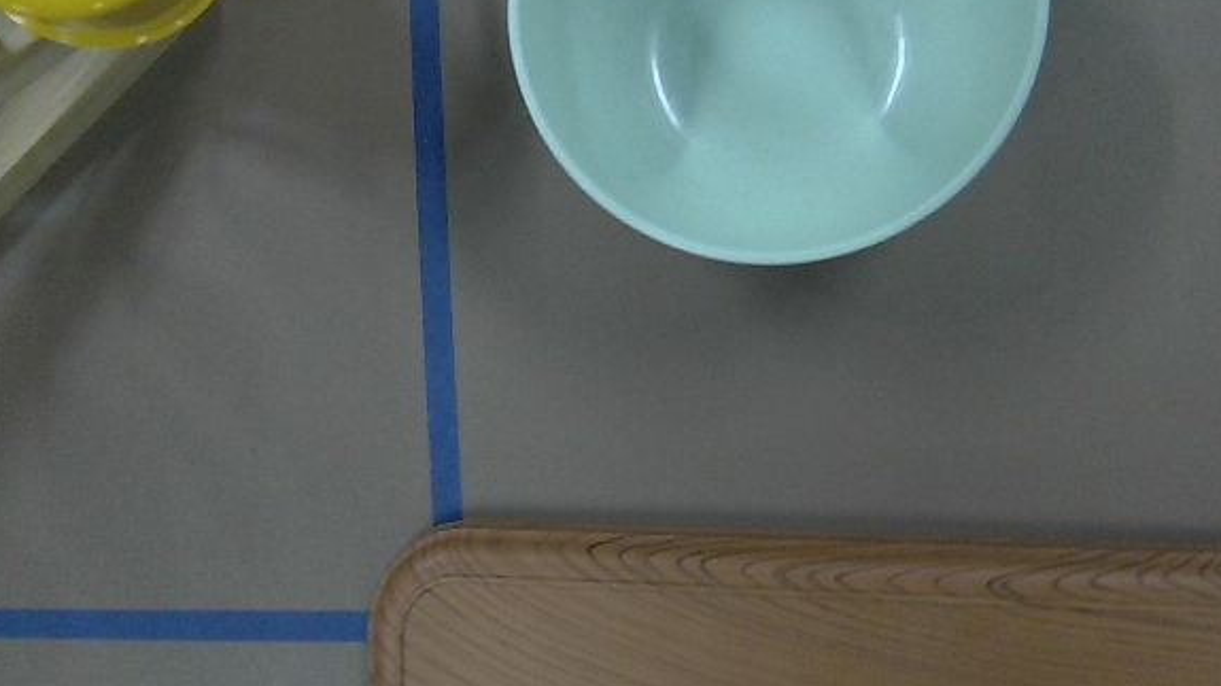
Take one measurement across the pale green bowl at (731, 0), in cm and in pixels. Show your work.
Real size ~ 14.0 cm
Endpoints: (506, 0), (1050, 0)
Size in the image = 1050 - 506 = 544 px
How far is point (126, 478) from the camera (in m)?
0.34
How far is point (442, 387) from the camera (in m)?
0.33
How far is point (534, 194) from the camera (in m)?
0.32
